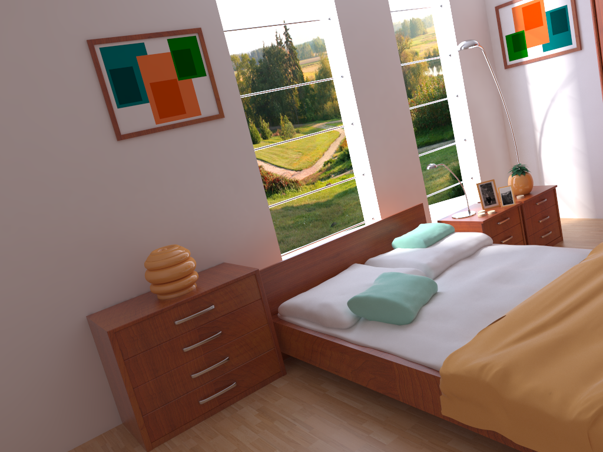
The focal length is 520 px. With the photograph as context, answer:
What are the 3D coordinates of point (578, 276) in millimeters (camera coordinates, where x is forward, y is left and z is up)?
(2364, -1254, -228)

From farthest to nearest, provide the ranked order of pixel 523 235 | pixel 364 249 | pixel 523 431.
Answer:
pixel 523 235
pixel 364 249
pixel 523 431

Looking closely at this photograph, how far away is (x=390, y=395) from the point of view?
2.23 metres

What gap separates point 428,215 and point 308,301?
5.57ft

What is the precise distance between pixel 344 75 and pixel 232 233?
1415 millimetres

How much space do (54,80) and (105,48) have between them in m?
0.31

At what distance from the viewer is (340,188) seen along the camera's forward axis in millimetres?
6038

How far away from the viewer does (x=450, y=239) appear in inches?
127

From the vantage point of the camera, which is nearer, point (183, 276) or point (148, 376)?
point (148, 376)

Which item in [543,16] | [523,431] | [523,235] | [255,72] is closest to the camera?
[523,431]

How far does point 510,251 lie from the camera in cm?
300

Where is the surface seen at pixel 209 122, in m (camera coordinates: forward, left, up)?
(3.03, 0.53, 0.60)

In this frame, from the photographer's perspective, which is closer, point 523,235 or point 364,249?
point 364,249

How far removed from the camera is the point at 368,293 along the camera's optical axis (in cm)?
250

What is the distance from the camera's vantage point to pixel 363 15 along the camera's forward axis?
367 centimetres

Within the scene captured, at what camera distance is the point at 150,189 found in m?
2.84

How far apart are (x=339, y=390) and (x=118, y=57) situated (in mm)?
2047

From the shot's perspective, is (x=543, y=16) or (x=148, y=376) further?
(x=543, y=16)

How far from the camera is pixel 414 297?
2477 mm

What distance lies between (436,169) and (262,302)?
4179mm

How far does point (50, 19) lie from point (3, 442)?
2043mm

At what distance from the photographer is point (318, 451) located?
2.15 m

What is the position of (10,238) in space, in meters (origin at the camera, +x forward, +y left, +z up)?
(2.47, 1.37, -0.06)
